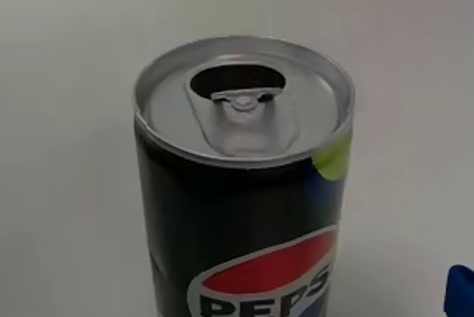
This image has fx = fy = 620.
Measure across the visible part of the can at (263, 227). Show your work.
Real size ≈ 4.8 cm
Endpoints: (145, 227), (337, 227)
Size in the image = 337 - 145 = 192 px
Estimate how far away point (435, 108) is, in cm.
31.1
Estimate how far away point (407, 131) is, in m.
0.296
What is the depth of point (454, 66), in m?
0.344
